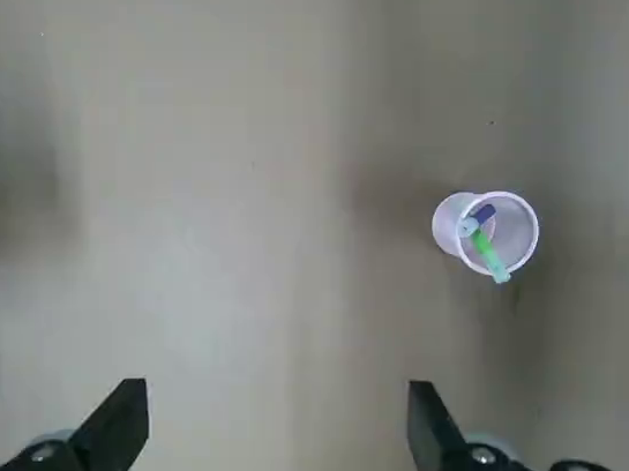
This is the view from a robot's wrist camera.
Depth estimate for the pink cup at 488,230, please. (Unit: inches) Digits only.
21.4
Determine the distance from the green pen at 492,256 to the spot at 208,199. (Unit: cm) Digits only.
33.6
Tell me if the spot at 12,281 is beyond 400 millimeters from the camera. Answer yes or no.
Yes.
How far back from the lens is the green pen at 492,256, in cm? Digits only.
47.9
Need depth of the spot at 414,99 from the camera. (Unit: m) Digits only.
0.550
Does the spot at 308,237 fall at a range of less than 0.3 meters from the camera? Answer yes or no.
No.
